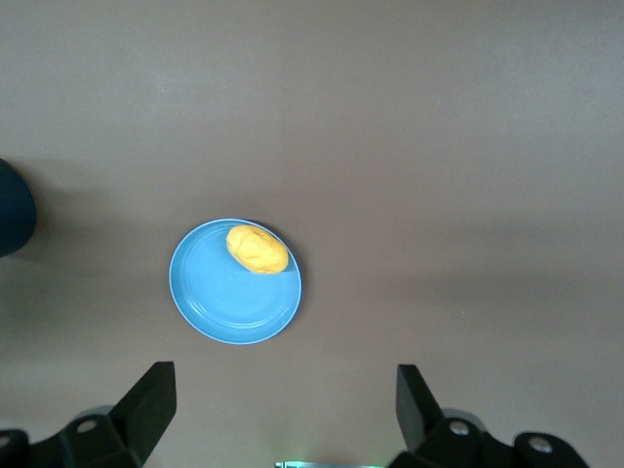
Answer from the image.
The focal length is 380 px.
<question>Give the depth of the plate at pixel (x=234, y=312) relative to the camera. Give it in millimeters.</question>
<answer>584 mm</answer>
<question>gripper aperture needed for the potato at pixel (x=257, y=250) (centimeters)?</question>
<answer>5.6 cm</answer>
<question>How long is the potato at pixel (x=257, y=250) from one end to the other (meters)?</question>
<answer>0.091 m</answer>
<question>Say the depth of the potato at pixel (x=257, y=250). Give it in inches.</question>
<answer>19.9 in</answer>
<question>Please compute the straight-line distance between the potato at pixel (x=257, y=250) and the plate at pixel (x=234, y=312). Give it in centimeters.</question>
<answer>13.7 cm</answer>
